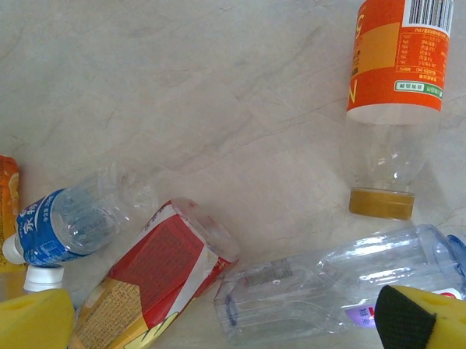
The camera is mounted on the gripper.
To drop the barcode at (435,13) out of the shot soonest, which way should the camera pan, left or right?
[a] right
[b] left
=> [b] left
After spinning the image half a turn, is the barcode on the right-hand side?
[a] yes
[b] no
=> [b] no
From the camera's own point of view, is the blue-labelled bottle at (76,220) toward its right or left?
[a] left
[b] right
=> [a] left
